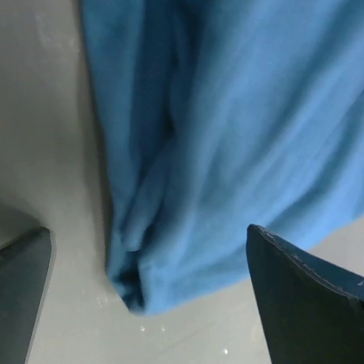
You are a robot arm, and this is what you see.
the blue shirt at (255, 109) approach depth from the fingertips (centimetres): 3
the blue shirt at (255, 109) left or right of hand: right
